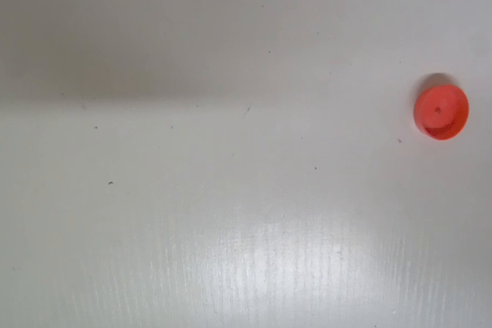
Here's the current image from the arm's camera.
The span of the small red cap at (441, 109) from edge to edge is 1.1 inches.
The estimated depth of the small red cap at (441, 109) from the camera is 7.4 inches.
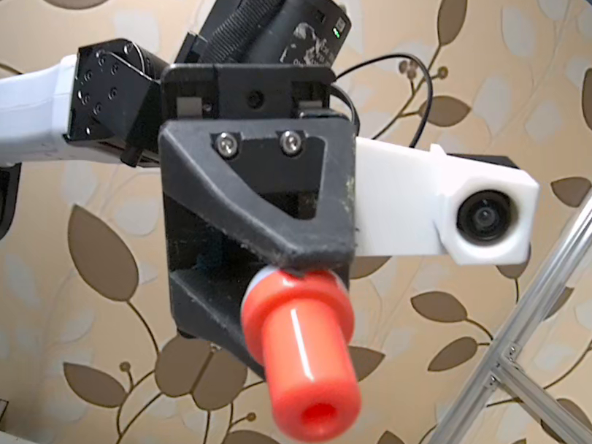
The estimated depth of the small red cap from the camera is 4.2 inches.
